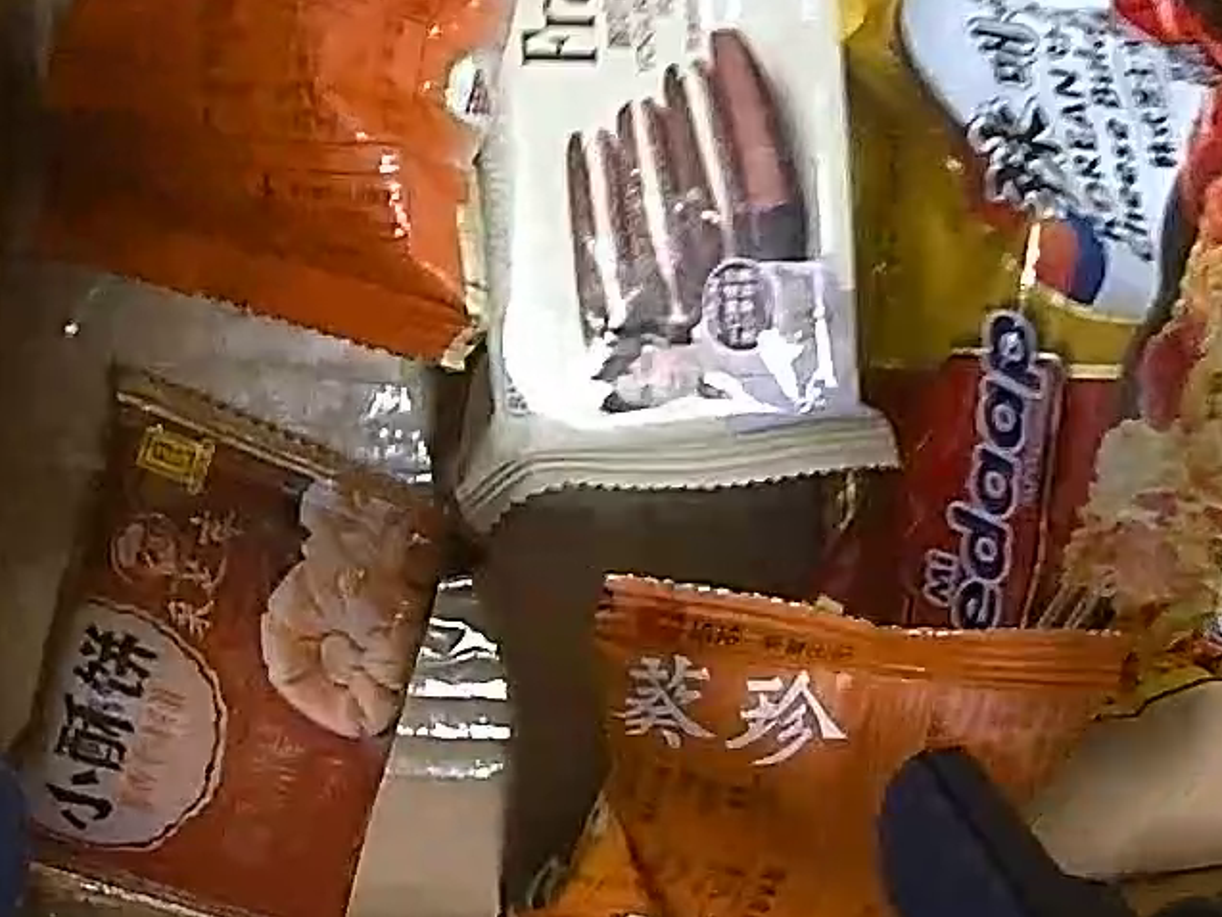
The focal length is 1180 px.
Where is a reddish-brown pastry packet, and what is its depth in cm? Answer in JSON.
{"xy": [233, 681], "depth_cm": 18.5}
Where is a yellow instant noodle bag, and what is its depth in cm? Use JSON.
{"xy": [1057, 202], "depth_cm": 17.6}
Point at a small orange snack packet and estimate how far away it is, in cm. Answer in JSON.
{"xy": [770, 777], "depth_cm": 15.7}
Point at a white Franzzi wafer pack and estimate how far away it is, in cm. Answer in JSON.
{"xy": [674, 164], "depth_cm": 17.4}
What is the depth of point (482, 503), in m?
0.186
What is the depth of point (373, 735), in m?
0.190
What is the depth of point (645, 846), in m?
0.173
